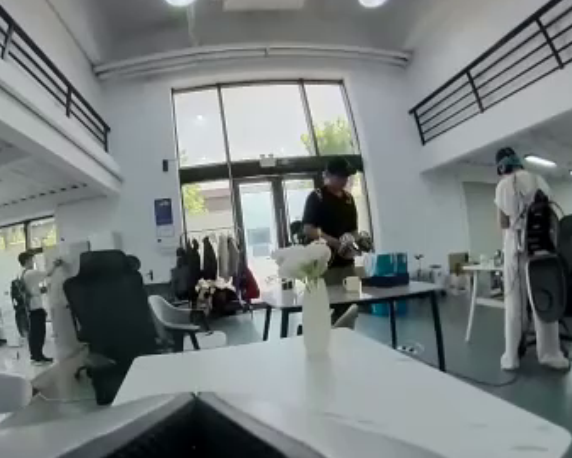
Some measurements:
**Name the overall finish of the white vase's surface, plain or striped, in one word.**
Plain

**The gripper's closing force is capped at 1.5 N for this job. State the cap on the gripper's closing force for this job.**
The gripper's closing force is capped at 1.5 N.

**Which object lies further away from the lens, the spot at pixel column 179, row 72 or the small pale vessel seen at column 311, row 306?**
The spot at pixel column 179, row 72, by depth.

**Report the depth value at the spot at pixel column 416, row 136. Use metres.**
I'd estimate 5.25 m.

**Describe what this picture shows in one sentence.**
A bright, high-ceilinged room with tall windows has a vase of white flowers on a white table in front, while several people stand working around other tables and chairs.

